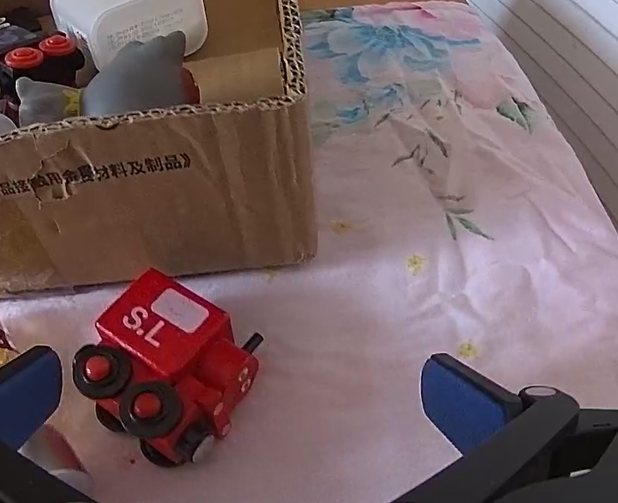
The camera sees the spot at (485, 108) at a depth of 0.267 m.
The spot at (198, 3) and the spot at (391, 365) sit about 0.198 m from each other.
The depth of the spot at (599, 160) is 0.402 m.
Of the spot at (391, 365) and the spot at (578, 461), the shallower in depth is the spot at (578, 461).
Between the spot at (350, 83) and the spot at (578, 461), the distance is 0.239 m.
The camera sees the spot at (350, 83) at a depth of 0.286 m.
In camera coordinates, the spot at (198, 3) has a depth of 0.260 m.
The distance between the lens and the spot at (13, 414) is 0.100 m.
